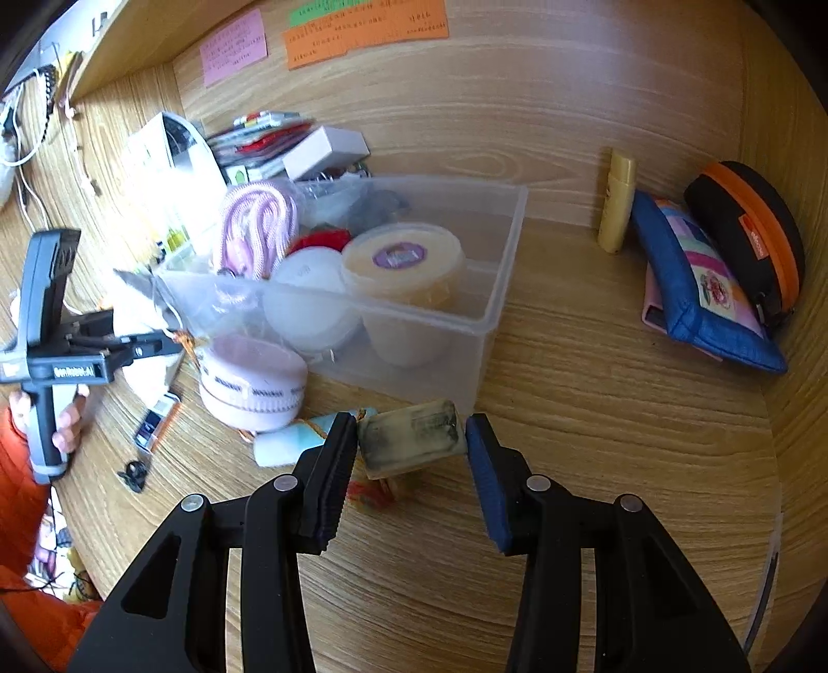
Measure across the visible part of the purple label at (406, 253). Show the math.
Actual size ≈ 3.0 cm
Endpoints: (372, 262), (426, 249)
Size in pixels = √((426 - 372)² + (262 - 249)²) = 56 px
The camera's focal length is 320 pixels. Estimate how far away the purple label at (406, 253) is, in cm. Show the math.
Depth = focal length · actual size / size in pixels = 320 · 3.0 / 56 = 17.1 cm
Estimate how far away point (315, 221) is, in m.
0.28
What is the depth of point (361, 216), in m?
0.28
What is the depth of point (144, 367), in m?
0.20
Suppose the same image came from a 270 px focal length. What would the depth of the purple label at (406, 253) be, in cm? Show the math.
Depth = focal length · actual size / size in pixels = 270 · 3.0 / 56 = 14.5 cm
